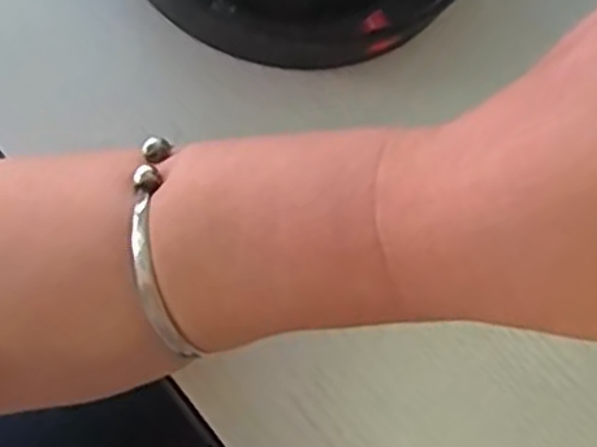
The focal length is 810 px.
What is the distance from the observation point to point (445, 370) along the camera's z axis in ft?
0.978

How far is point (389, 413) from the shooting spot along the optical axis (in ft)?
0.964

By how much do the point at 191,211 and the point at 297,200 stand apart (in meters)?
0.030

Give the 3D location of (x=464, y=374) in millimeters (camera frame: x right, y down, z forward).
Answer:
(56, 52, 299)

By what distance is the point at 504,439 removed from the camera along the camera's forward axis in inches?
11.78

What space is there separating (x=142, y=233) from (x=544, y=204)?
0.334 feet

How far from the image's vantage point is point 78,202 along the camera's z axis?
220 millimetres

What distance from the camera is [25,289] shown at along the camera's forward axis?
21.6 cm

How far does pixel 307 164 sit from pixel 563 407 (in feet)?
0.510

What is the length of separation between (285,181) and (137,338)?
6.7 centimetres

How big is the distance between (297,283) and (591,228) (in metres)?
0.067

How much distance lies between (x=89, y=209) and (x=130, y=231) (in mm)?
15

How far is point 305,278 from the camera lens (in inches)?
7.64

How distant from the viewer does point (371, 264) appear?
0.188 m

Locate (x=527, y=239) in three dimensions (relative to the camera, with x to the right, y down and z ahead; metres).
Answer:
(0.043, 0.002, 0.164)

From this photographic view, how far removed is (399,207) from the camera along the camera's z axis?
0.184 meters

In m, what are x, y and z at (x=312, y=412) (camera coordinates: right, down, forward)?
(0.004, 0.063, 0.286)

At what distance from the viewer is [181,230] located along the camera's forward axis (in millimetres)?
207
